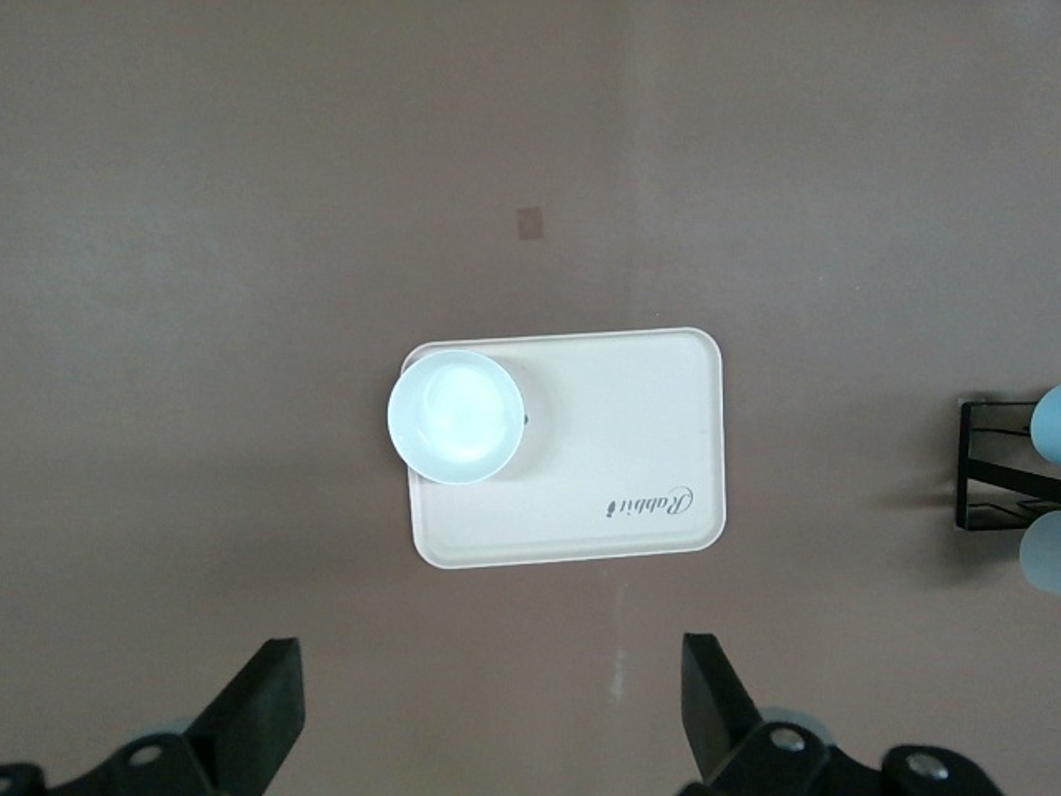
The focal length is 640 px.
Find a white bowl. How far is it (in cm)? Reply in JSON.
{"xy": [455, 410], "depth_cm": 60.1}
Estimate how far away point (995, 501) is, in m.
0.650
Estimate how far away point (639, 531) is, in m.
0.638
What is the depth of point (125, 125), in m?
0.580
